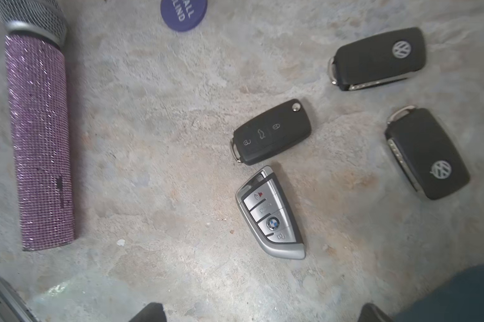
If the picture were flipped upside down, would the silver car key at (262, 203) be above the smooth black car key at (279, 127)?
yes

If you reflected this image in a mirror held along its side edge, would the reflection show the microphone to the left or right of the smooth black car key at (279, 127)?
right

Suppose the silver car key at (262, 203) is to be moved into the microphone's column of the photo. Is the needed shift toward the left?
yes

